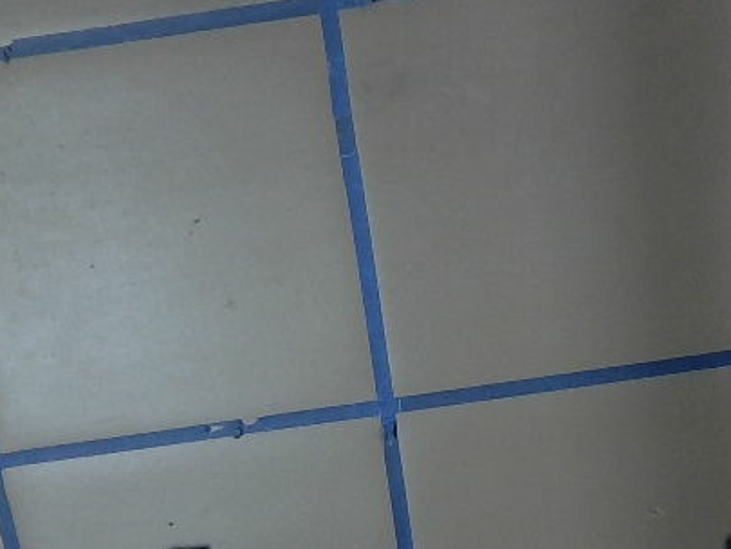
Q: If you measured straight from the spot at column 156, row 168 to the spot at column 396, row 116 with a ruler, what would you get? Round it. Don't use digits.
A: Fourteen centimetres.
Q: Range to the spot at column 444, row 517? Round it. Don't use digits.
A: Fifty-four centimetres.
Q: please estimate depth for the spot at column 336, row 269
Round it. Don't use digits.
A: Fifty centimetres.
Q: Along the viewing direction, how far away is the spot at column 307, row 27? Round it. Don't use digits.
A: Forty-seven centimetres.
